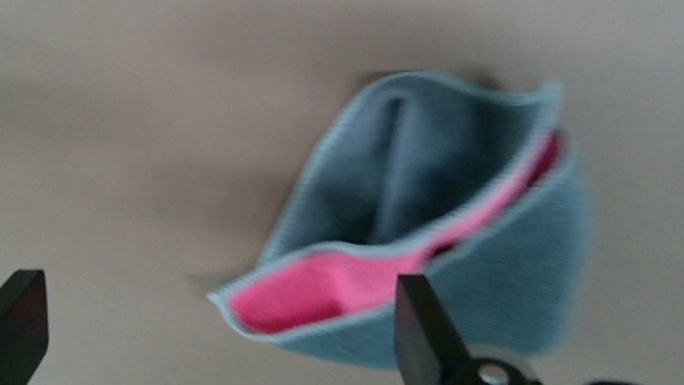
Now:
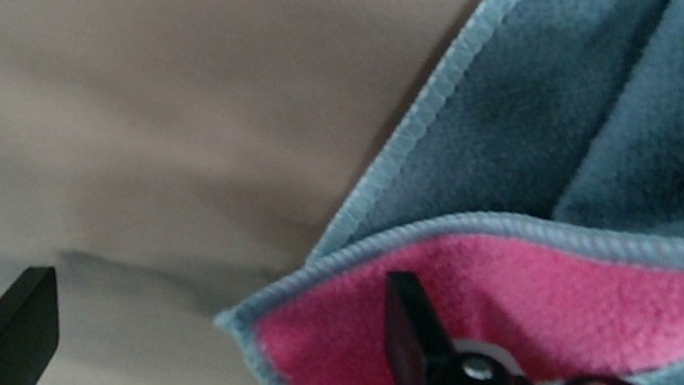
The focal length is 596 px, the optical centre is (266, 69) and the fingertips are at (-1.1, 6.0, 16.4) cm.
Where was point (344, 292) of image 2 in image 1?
[272, 280]
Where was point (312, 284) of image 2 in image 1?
[259, 278]
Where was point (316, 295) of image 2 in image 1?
[260, 283]
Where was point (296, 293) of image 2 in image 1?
[251, 283]
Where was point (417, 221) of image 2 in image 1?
[303, 247]
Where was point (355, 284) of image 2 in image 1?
[277, 277]
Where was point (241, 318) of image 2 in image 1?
[224, 300]
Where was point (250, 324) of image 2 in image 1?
[226, 299]
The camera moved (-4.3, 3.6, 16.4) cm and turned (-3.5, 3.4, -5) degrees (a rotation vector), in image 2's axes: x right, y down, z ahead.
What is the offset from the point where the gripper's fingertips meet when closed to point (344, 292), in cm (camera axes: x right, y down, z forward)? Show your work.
Same point in image 1: (272, 280)
Lens distortion: small
Without the rotation = (272, 280) rotated by (3.5, -3.4, 5) degrees = (220, 238)
Disparity in x = 220 − 344 = -124 px
Pixels from centre = 220 − 266 = -46 px
Depth = (focal length × move right − pixels from centre × move ahead) / disparity = (596 × (-4.3) − (-46) × 16.4) / (-124) = (-2562.8 − (-754.4)) / (-124) = -1808.4 / (-124) = 14.6 cm
Right of the camera = (x − centre x) × depth / focal length = (344 − 266) × 14.6 / 596 = 1.9 cm
Down from the camera = (y − centre y) × depth / focal length = (292 − 69) × 14.6 / 596 = 5.5 cm
From the fingertips = (right, down, depth) − fingertips = (1.9, 5.5, 14.6) − (-1.1, 6.0, 16.4) = (3.0, -0.5, -1.8) cm
Between the fingers? maybe
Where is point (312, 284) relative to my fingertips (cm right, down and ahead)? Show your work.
Same point in image 1: (259, 278)
Lens distortion: small
Without the rotation = (259, 278) rotated by (3.5, -3.4, 5) degrees = (208, 236)
Disparity in x = 208 − 312 = -104 px
Pixels from centre = 208 − 266 = -58 px
Depth = (focal length × move right − pixels from centre × move ahead) / disparity = (596 × (-4.3) − (-58) × 16.4) / (-104) = (-2562.8 − (-951.2)) / (-104) = -1611.6 / (-104) = 15.5 cm
Right of the camera = (x − centre x) × depth / focal length = (312 − 266) × 15.5 / 596 = 1.2 cm
Down from the camera = (y − centre y) × depth / focal length = (284 − 69) × 15.5 / 596 = 5.6 cm
From the fingertips = (right, down, depth) − fingertips = (1.2, 5.6, 15.5) − (-1.1, 6.0, 16.4) = (2.3, -0.4, -0.9) cm
Between the fingers? maybe
